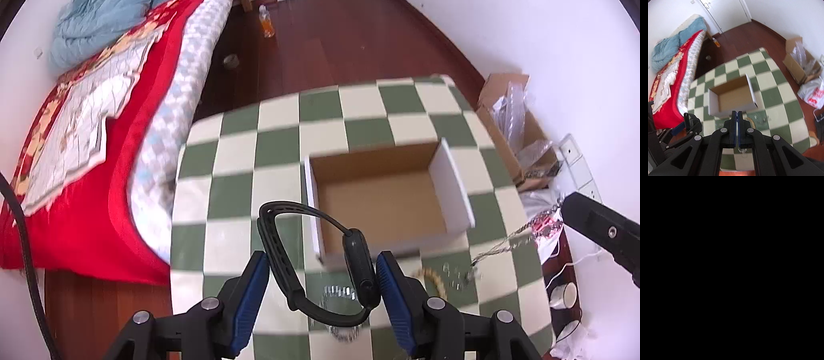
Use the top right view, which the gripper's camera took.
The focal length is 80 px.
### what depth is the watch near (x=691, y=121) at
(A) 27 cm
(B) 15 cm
B

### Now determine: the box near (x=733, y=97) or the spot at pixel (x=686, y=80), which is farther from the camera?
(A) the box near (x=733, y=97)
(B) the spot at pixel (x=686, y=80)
B

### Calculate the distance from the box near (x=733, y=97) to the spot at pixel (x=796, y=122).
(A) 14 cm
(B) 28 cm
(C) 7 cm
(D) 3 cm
B

